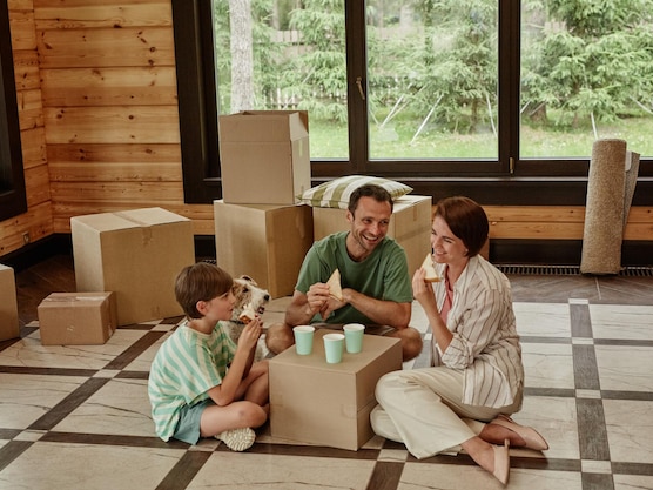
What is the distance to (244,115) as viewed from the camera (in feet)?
16.1

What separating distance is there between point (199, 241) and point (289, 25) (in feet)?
4.62

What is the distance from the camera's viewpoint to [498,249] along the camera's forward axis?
553 cm

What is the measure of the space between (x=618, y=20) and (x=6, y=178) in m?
3.55

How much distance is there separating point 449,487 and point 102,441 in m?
1.19

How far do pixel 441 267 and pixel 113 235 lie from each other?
1843 mm

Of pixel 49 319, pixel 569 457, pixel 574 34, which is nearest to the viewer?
pixel 569 457

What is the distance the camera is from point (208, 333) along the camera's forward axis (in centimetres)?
314

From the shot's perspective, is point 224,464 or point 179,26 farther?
point 179,26

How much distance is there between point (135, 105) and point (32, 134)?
0.66 meters

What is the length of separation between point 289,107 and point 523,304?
6.44ft

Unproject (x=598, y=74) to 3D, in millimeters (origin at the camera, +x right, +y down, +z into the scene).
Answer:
(1507, -944, 5312)

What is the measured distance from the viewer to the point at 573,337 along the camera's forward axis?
13.6 feet

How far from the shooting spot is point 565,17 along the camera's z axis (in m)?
5.27

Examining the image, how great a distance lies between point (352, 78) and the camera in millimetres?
5580

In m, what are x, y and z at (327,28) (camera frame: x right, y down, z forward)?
(0.00, -1.25, 5.58)

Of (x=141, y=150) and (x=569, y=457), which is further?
(x=141, y=150)

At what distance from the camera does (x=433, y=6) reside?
17.8 ft

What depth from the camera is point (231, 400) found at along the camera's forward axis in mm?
3112

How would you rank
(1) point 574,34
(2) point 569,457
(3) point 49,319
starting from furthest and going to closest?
(1) point 574,34, (3) point 49,319, (2) point 569,457

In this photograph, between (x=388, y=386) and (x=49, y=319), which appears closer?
(x=388, y=386)

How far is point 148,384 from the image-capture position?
11.3 ft

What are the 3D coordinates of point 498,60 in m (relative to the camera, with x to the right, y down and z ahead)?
(0.96, -1.03, 5.37)
